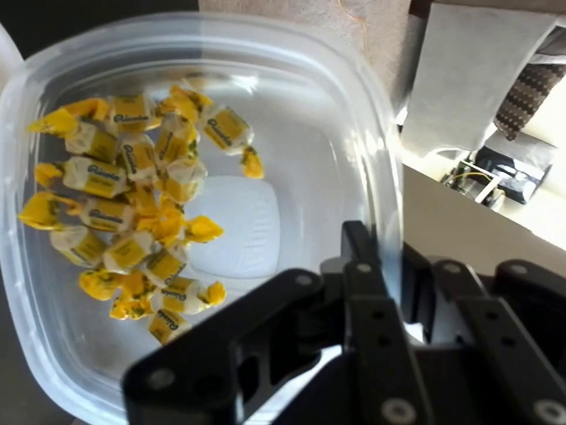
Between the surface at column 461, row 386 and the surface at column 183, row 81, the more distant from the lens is the surface at column 183, row 81.
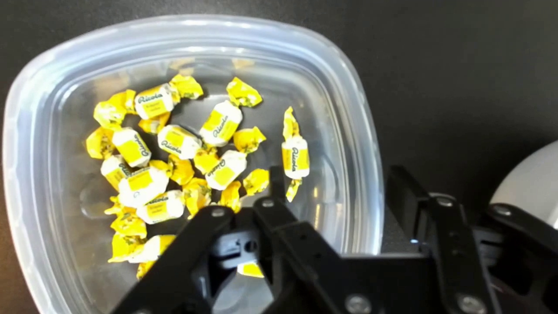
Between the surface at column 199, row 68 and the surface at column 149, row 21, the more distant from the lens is the surface at column 199, row 68.
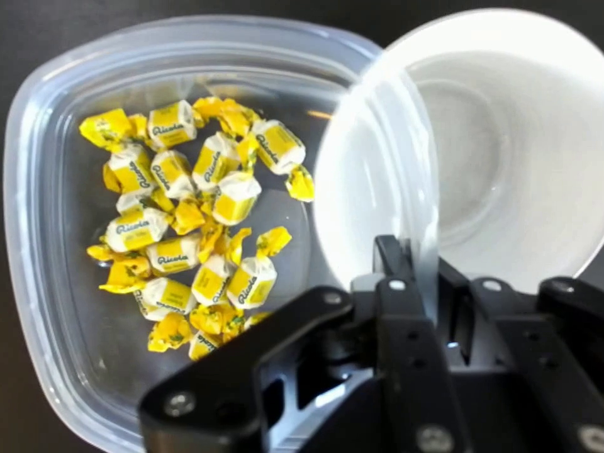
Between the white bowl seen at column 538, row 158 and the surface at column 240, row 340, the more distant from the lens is the white bowl seen at column 538, row 158.
